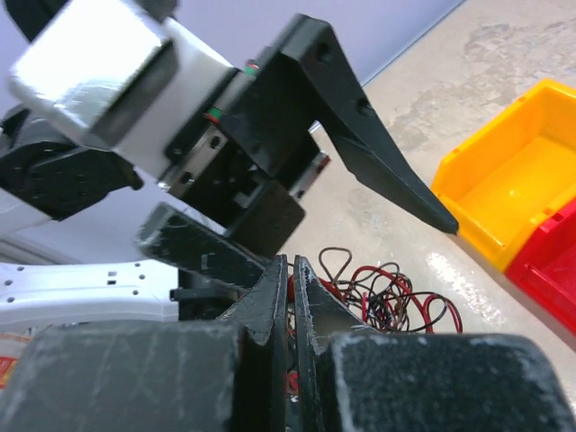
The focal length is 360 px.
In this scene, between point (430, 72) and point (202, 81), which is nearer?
point (202, 81)

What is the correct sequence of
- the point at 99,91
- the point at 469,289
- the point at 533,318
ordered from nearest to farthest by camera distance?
the point at 99,91, the point at 533,318, the point at 469,289

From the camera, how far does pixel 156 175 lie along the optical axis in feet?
0.48

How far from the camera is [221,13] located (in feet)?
1.70

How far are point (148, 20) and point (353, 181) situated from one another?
0.46 meters

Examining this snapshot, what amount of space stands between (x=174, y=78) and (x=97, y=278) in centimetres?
30.2

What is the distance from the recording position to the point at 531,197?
399 millimetres

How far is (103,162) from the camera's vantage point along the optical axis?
20.8 centimetres

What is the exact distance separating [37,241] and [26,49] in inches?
12.42

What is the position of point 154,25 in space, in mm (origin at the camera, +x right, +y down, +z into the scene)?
(-40, -55, 99)

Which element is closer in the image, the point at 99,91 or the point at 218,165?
the point at 99,91

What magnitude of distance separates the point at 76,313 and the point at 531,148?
0.54 m

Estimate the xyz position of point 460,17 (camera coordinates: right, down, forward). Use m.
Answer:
(0.285, -0.351, 0.603)

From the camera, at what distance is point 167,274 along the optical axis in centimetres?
38.3

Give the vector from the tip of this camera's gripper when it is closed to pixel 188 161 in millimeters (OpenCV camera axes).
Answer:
(-43, -43, -2)

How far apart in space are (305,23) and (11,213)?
8.74 inches

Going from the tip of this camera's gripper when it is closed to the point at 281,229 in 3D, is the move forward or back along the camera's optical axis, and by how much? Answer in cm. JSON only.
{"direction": "forward", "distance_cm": 5.8}

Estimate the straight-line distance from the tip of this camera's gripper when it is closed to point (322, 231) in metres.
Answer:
0.37

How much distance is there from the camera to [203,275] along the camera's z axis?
0.507 ft

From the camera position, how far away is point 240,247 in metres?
0.16

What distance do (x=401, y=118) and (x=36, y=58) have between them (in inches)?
20.92

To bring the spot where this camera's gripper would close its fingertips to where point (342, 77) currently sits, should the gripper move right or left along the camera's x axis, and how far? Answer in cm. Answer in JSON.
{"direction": "right", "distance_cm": 2.2}

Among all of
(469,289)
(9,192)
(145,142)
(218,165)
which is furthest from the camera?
(469,289)

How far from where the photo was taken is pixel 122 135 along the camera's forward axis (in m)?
0.12

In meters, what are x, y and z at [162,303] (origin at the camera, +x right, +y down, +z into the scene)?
(-0.138, 0.086, 0.368)

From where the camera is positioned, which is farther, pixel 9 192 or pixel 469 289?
pixel 469 289

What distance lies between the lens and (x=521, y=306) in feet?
1.17
